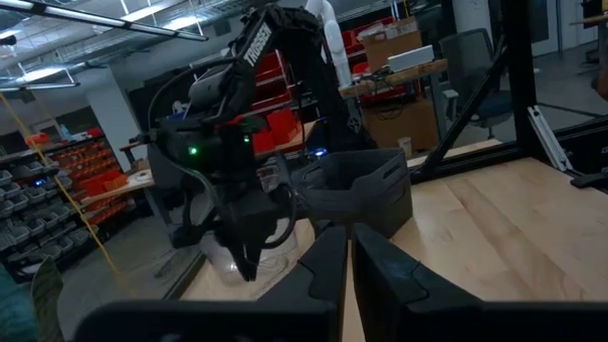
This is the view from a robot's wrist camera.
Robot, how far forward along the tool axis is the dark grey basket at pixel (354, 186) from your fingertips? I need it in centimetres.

about 40.0 cm

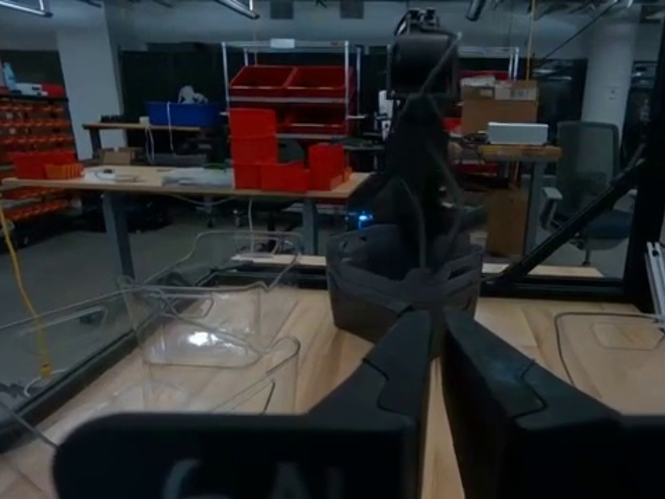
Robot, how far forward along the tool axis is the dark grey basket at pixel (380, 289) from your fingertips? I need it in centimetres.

about 41.2 cm

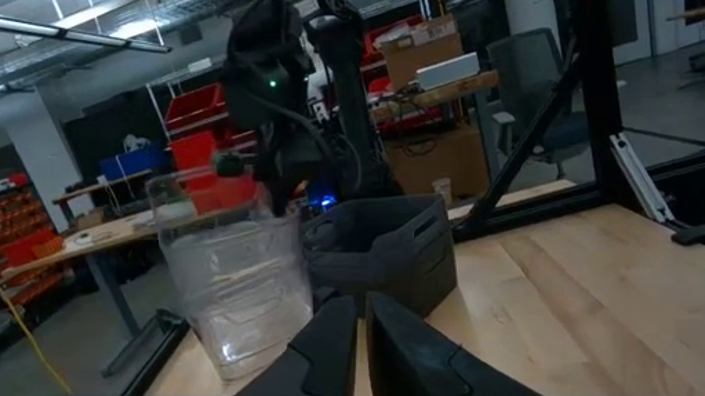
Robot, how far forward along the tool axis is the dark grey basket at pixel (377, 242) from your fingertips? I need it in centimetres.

about 40.4 cm

